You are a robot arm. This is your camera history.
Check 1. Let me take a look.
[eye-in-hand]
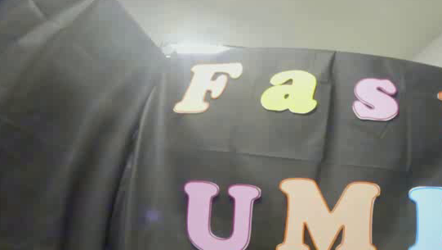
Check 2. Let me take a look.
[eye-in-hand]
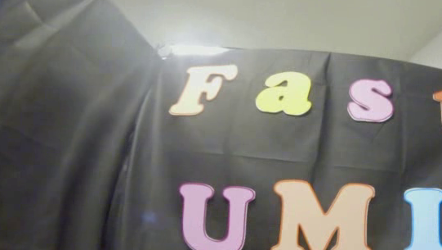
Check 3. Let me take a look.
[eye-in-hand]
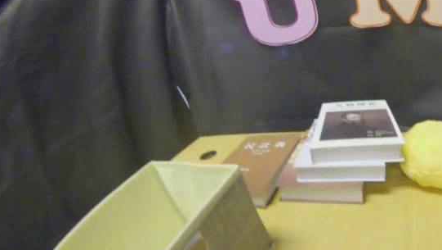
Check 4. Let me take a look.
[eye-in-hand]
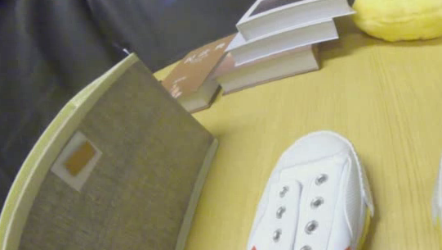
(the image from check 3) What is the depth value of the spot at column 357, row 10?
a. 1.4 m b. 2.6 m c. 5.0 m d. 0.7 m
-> d. 0.7 m
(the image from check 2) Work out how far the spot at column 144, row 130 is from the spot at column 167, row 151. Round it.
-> 0.2 m.
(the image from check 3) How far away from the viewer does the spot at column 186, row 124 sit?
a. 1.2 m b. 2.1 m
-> a. 1.2 m
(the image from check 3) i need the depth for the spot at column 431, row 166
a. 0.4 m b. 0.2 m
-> a. 0.4 m
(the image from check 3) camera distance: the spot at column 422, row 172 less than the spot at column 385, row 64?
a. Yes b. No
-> a. Yes
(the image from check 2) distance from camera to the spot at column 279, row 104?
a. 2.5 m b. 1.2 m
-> b. 1.2 m
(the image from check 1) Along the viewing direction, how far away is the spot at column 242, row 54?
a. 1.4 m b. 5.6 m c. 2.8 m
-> a. 1.4 m
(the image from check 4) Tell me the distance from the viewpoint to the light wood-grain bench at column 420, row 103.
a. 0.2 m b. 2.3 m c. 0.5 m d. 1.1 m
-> a. 0.2 m
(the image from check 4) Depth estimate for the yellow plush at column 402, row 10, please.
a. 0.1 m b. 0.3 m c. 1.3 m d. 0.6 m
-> b. 0.3 m
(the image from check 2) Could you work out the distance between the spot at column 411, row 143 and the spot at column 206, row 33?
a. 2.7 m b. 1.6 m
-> a. 2.7 m
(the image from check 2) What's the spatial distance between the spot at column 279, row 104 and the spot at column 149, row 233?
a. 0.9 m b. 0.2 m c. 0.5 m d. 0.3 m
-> a. 0.9 m
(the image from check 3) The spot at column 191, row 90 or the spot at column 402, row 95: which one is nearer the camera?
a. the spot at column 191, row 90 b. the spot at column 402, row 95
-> b. the spot at column 402, row 95
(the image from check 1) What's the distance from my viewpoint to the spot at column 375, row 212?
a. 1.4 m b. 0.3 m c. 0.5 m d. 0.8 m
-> d. 0.8 m
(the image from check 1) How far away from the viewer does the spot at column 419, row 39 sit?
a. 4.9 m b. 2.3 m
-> b. 2.3 m
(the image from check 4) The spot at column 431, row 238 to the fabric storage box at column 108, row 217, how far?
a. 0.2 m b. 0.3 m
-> b. 0.3 m
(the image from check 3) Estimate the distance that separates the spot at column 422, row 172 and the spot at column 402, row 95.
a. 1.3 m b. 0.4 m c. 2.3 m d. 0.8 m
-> b. 0.4 m
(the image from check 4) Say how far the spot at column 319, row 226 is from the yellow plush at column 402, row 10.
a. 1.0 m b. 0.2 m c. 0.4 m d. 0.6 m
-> c. 0.4 m
